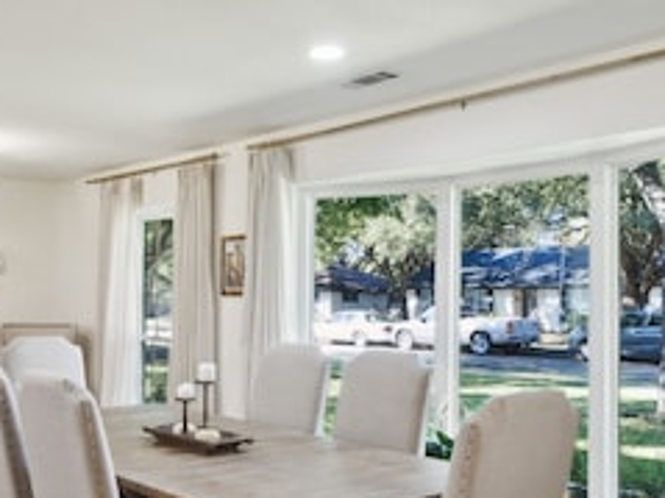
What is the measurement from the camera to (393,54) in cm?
367

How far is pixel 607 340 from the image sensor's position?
4051mm

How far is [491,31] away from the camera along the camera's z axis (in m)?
3.40

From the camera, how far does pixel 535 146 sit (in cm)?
401

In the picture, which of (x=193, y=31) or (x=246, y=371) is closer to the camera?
(x=193, y=31)

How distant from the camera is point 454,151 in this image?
4343 mm

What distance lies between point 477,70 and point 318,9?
1.16 m

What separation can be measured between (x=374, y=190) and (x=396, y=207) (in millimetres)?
175

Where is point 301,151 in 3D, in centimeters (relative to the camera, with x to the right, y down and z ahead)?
(-22, -60, 517)

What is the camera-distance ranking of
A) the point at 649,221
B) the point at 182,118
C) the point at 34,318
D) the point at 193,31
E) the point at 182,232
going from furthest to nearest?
the point at 34,318
the point at 182,232
the point at 182,118
the point at 649,221
the point at 193,31

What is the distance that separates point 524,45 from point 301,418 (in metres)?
1.93

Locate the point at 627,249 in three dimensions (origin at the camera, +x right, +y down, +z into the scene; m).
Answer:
(1.35, 0.02, 4.04)

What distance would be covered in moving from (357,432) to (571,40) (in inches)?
74.1

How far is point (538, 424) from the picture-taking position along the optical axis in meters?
2.12

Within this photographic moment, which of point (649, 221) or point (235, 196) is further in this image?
point (235, 196)

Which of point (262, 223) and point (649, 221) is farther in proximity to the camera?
point (262, 223)

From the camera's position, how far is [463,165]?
444cm

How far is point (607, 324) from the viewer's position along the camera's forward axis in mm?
4051

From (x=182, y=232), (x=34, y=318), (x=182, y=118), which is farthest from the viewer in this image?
(x=34, y=318)

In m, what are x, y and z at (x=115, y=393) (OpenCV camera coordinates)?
(-1.80, 1.19, 6.41)

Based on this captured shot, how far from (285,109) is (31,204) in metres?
3.73

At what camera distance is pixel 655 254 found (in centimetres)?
392

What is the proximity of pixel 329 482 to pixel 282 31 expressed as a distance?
1.79 m
